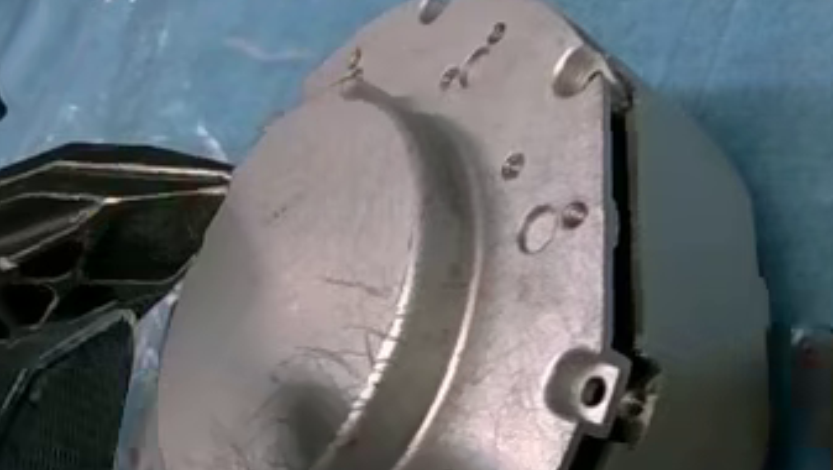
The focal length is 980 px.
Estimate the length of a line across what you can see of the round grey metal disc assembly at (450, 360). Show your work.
Physical span ~ 7.4 cm
Opposite edges: (169, 340), (766, 383)
Apparent span = sqrt((766 - 169)**2 + (383 - 340)**2) = 599 px
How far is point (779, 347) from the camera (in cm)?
11.5
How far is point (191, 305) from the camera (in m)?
0.132
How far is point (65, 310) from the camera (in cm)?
15.4
